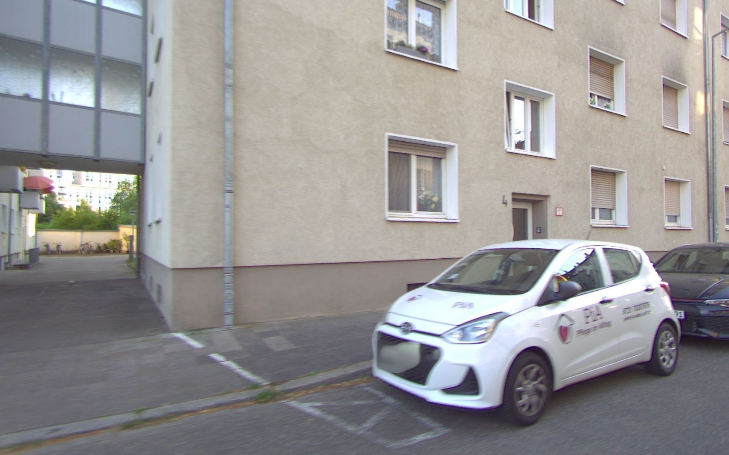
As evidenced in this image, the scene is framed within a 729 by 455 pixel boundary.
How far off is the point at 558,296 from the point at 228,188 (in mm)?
4622

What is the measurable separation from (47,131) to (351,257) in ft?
29.2

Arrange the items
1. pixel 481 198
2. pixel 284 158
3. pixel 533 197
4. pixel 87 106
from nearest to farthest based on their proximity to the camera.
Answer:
pixel 284 158 → pixel 481 198 → pixel 533 197 → pixel 87 106

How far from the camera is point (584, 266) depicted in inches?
172

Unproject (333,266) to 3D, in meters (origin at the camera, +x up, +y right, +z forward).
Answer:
(-0.65, -0.54, 7.14)

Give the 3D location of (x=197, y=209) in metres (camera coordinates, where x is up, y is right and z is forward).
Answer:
(0.24, -2.42, 5.97)

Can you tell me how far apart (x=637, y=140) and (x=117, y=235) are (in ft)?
149

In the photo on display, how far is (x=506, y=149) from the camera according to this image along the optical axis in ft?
30.7

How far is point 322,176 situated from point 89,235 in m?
44.2

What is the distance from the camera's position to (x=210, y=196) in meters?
6.10

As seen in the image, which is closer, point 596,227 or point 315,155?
point 315,155

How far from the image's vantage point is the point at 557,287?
12.1 ft

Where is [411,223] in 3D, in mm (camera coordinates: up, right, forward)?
(75, 903, 7950)

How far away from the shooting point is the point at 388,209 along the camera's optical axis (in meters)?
8.07

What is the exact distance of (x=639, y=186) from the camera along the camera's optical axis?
40.5 ft

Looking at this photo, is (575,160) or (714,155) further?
(714,155)

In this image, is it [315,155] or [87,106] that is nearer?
[315,155]

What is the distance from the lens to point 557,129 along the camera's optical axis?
10341 millimetres

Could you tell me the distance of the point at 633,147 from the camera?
40.2 feet

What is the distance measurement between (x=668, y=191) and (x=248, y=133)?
14214 millimetres

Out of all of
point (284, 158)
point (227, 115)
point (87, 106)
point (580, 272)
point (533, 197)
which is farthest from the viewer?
point (87, 106)

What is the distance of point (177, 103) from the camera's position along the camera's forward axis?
19.3 ft

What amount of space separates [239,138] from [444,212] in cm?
451
